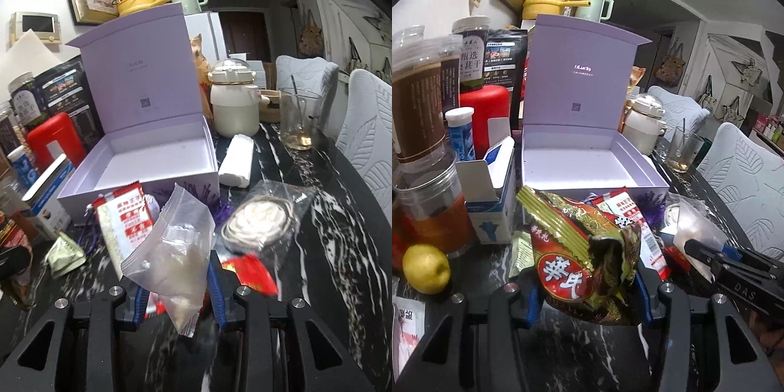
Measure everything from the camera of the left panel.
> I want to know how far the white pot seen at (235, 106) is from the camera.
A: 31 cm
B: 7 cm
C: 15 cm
A
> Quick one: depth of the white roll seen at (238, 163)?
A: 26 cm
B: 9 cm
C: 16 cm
A
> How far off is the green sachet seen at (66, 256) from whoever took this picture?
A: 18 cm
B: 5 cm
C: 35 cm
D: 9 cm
A
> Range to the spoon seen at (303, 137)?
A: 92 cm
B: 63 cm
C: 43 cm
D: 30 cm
D
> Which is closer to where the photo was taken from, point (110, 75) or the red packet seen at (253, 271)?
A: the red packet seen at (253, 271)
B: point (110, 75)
A
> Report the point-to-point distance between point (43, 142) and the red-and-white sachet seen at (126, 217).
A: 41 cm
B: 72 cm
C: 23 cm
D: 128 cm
C
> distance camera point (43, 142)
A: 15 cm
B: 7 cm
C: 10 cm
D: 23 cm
D
